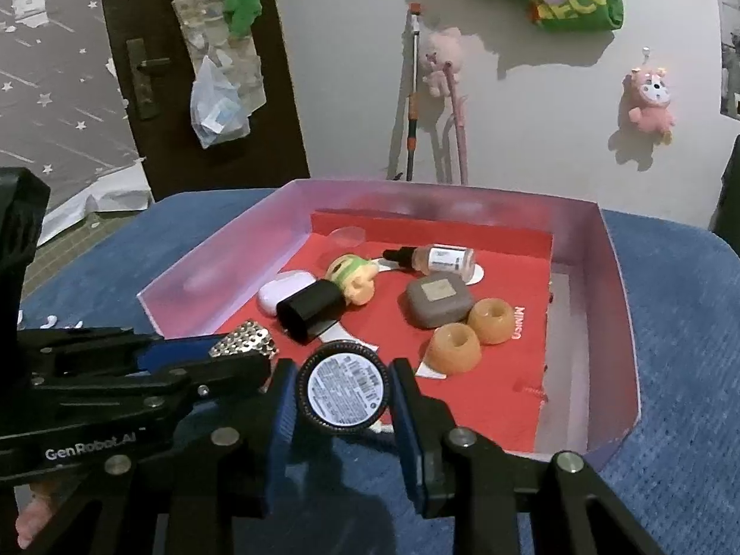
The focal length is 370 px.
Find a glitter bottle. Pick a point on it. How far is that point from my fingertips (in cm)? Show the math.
Where the fingertips would meet: pixel (344, 376), depth ~ 12.9 cm
Glitter bottle: pixel (344, 390), depth ~ 10.6 cm
Ahead = object depth - fingertip depth = 10.6 - 12.9 = -2.3 cm
Right of the fingertips ~ 0.0 cm
Down from the fingertips ~ -0.2 cm
Distance = sqrt(ahead**2 + right**2 + down**2) = sqrt((-2.3)**2 + 0.0**2 + (-0.2)**2) = 2.3 cm
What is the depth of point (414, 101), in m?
1.171
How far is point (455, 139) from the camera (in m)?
1.270
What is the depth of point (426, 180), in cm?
143.4
